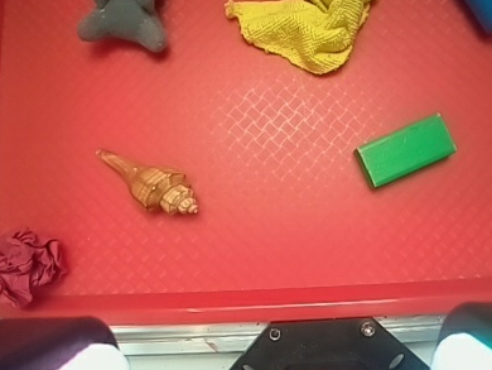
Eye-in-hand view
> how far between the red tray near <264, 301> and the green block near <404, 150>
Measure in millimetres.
About 137 mm.
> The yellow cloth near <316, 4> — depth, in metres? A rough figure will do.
Its depth is about 0.30 m.
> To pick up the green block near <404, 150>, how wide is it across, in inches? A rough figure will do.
About 1 in.
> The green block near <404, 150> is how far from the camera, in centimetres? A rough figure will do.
Its depth is about 28 cm.
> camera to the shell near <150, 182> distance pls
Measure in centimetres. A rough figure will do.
Around 28 cm.
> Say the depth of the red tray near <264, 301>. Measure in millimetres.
273 mm, roughly.
